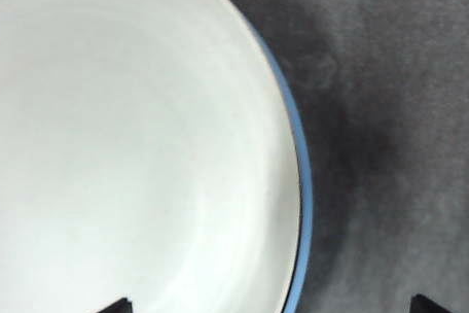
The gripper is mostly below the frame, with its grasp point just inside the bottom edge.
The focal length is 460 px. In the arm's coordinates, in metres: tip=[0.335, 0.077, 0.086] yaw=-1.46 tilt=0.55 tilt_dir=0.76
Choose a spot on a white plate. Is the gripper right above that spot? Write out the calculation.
White plate: pixel (109, 161)
Where the gripper would land: (324, 286)
Offset right in the image ≈ -0.088 m
Offset up in the image ≈ 0.050 m
Image right, in the arm's axes = (cos(yaw), sin(yaw)) = (cos(-1.46), sin(-1.46)) = (0.111, -0.994)
Image up, in the arm's axes = (-sin(yaw), cos(yaw)) = (0.994, 0.111)
Move = offset right × image right + offset up × image up = -0.088 × (0.111, -0.994) + 0.050 × (0.994, 0.111) = (0.040, 0.093) m
Target = tip + move = (0.335, 0.077) + (0.040, 0.093) = (0.375, 0.170) m
Distance to move = √(0.040² + 0.093²) = 0.101 m
Lined up (within 0.02 m)? 0.101 ≥ 0.02, so no
